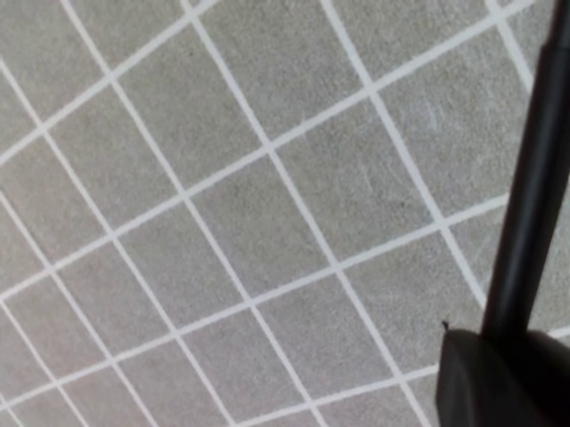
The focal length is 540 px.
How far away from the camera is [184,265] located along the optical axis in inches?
8.53

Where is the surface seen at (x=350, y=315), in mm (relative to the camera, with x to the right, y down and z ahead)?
(28, 32, 200)

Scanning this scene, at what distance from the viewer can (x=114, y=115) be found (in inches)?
8.06

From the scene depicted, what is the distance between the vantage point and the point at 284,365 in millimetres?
217

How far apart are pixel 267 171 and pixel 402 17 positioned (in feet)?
0.215

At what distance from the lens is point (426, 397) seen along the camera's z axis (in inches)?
7.90

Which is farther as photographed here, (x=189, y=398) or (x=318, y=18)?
(x=189, y=398)

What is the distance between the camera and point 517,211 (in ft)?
0.289

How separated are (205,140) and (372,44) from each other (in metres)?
0.067

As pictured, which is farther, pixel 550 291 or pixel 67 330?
pixel 67 330

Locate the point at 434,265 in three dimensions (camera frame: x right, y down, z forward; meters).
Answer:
(0.054, 0.012, 0.183)

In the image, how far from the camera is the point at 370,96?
17.2 cm

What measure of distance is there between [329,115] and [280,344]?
0.092 meters

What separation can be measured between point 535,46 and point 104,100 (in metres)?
0.146

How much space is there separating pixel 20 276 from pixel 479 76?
0.683 feet

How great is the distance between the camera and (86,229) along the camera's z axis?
0.227m

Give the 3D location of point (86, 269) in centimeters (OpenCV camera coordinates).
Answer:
(-8.1, 1.7, 23.4)

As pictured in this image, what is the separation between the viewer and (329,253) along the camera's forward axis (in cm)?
19.4

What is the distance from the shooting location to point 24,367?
26.8 centimetres

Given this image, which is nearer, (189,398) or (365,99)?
(365,99)

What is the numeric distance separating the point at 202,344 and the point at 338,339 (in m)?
0.059
